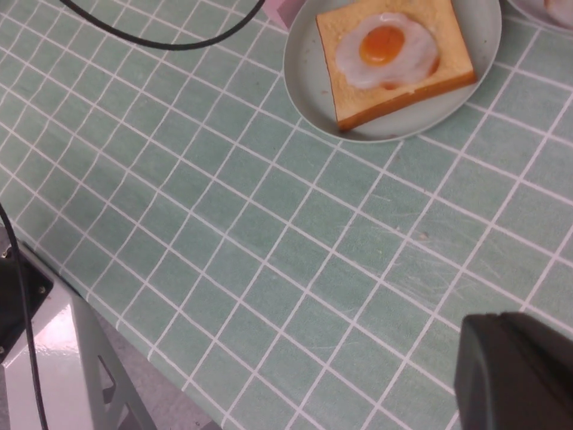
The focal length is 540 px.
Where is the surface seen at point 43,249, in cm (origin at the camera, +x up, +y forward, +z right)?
(-3.8, 59.5, -26.7)

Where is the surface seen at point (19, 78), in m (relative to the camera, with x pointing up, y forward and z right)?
(0.177, 0.707, -0.346)

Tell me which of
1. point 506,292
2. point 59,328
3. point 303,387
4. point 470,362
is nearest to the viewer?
point 470,362

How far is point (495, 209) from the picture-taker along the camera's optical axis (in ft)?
1.355

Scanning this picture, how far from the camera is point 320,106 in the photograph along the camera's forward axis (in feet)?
1.643

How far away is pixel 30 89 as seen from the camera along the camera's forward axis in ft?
2.267

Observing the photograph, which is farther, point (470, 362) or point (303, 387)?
point (303, 387)

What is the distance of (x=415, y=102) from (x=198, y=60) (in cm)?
25.1

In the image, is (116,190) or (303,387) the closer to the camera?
(303,387)

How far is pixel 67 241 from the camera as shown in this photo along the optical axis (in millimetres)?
585

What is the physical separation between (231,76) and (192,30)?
0.090 metres

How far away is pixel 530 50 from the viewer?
0.440m

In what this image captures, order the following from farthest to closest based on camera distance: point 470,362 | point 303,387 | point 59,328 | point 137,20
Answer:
point 137,20
point 59,328
point 303,387
point 470,362

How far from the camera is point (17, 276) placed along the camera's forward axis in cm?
54.8

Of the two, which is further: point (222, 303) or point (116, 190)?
point (116, 190)

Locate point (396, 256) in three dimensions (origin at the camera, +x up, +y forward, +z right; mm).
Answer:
(-33, 432, 88)

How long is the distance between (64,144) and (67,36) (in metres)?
0.157

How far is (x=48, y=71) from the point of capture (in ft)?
2.254

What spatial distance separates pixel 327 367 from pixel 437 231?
0.138 meters

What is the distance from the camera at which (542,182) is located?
1.330 feet

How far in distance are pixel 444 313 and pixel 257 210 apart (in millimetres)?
189

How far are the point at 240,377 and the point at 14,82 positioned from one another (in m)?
0.511

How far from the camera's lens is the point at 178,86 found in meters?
0.587
